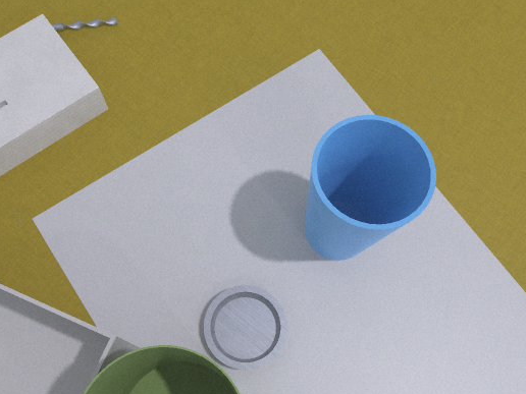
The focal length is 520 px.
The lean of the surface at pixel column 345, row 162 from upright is 6°.
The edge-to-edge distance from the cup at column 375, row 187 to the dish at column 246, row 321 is 47 mm.
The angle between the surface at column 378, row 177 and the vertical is 6°.
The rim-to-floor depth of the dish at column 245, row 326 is 7 mm.
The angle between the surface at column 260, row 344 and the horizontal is 0°.
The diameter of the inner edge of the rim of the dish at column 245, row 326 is 49 mm.
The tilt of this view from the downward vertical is 21°.
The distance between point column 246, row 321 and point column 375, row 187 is 129 mm.
